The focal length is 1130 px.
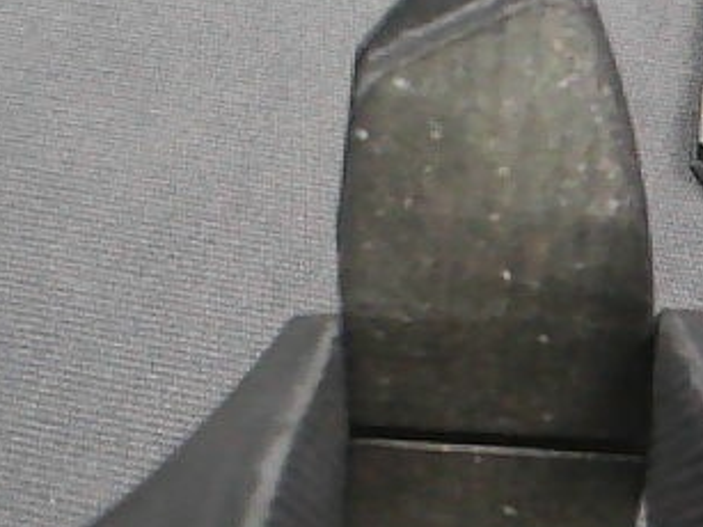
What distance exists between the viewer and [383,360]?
0.432 ft

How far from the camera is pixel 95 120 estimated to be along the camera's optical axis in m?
0.398

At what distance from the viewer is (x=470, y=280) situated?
128 mm

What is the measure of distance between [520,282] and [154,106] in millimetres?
290

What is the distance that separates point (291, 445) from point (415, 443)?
4.5 cm

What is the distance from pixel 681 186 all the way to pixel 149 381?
172 millimetres

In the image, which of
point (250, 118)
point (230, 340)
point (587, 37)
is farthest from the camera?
point (250, 118)

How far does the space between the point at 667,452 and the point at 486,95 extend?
0.140 feet

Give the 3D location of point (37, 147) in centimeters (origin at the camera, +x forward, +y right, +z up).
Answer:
(39.6, -10.4, 4.0)

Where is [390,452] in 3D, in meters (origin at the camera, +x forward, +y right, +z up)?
(0.136, 0.005, -0.022)

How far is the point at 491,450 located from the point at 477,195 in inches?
1.19

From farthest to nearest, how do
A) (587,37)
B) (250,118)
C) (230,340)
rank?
(250,118) > (230,340) > (587,37)

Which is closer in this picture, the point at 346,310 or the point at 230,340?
the point at 346,310

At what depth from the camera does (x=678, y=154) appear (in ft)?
1.179

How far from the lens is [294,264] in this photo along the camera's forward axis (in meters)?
0.358

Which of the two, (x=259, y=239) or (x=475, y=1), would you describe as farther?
(x=259, y=239)

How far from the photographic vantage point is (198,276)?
1.181 ft

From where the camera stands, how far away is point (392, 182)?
0.127 meters

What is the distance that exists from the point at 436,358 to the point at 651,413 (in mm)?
25

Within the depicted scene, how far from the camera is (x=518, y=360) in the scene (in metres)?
0.130

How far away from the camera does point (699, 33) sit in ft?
1.262

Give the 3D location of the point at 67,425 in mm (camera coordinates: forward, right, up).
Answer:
(341, -78, -44)
